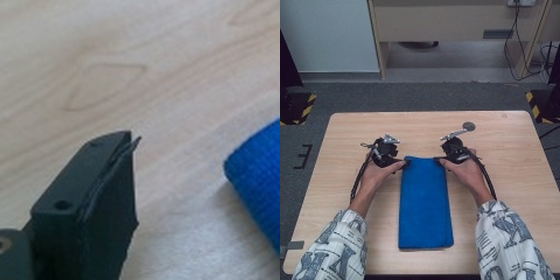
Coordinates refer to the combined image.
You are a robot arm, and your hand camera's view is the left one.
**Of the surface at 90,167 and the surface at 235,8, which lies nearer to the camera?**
surface at 90,167

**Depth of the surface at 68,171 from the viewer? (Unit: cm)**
8.4

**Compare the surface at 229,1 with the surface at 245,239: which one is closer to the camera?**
surface at 245,239

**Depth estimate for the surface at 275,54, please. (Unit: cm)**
15.5

